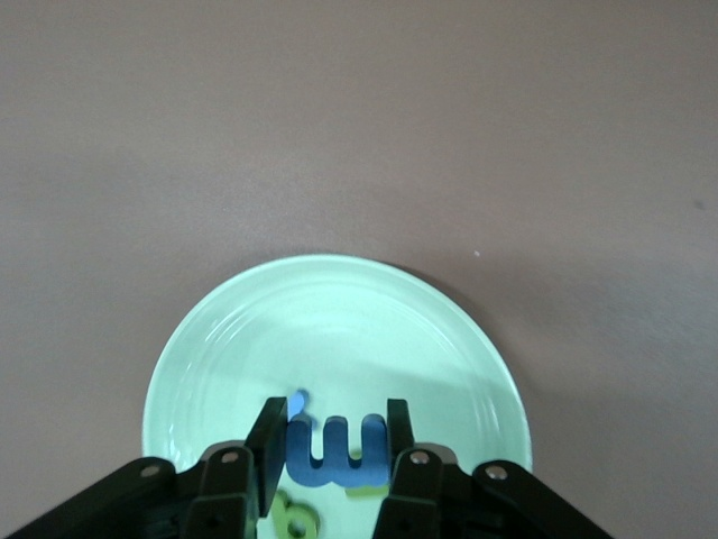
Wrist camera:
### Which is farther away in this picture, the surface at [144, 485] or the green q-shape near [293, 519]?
The green q-shape near [293, 519] is the farther one.

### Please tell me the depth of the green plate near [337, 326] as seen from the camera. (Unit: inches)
Approximately 9.3 in.

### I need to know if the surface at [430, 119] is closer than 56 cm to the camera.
Yes

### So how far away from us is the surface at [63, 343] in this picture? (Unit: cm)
I'd estimate 26.7 cm.

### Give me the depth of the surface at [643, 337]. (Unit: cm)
It's roughly 22.1 cm from the lens.

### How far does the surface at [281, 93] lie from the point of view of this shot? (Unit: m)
Around 0.244 m.

